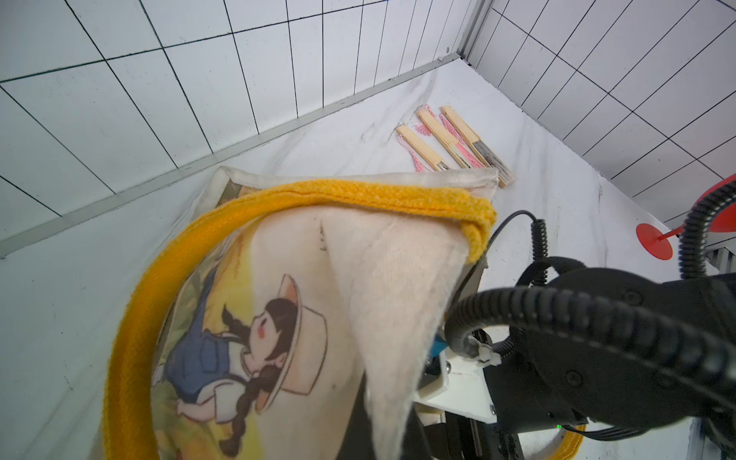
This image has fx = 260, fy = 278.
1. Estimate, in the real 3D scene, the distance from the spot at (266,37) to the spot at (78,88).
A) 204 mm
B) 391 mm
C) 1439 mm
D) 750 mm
A
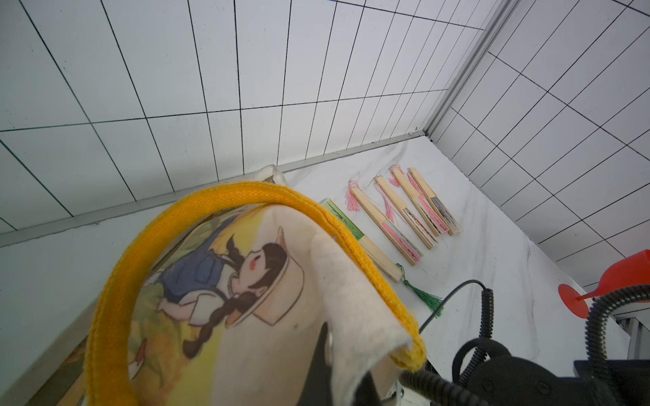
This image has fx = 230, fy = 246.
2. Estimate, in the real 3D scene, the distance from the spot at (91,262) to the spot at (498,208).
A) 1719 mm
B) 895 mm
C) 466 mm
B
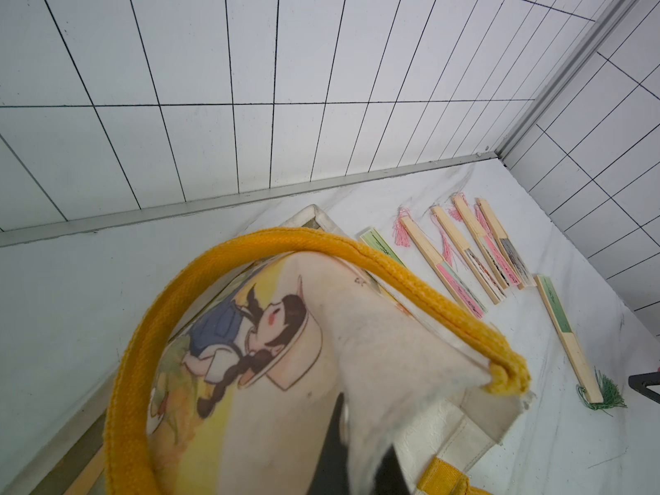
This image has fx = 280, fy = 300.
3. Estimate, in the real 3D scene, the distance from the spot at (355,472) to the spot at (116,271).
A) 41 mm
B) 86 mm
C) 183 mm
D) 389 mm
D
